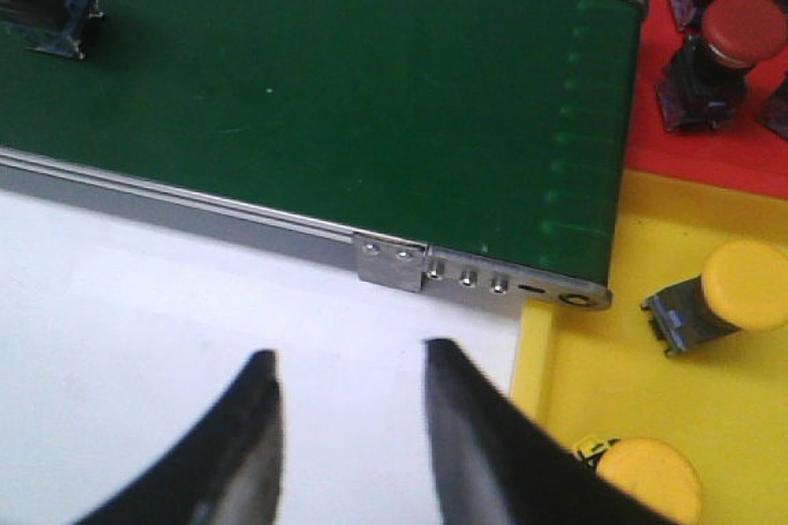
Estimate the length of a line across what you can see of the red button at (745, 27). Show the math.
Real span ≈ 3.6 cm
Edges: (718, 0), (773, 55)
Span in pixels = √((773 − 718)² + (55 − 0)²) = 78 px
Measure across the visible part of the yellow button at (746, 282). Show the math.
Real span ≈ 3.6 cm
Edges: (746, 241), (746, 329)
Span in pixels = 329 − 241 = 88 px
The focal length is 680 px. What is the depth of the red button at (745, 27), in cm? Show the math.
Distance from the camera = focal length × real span / span in pixels = 680 × 3.6 / 78 = 31.4 cm
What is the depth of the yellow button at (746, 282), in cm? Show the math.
Distance from the camera = focal length × real span / span in pixels = 680 × 3.6 / 88 = 27.8 cm
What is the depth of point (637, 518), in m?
0.065
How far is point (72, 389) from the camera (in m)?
0.352
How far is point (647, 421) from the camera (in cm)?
32.8
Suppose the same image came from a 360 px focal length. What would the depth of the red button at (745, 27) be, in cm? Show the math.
Distance from the camera = focal length × real span / span in pixels = 360 × 3.6 / 78 = 16.6 cm
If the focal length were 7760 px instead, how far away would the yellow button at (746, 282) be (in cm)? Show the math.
Distance from the camera = focal length × real span / span in pixels = 7760 × 3.6 / 88 = 317.5 cm
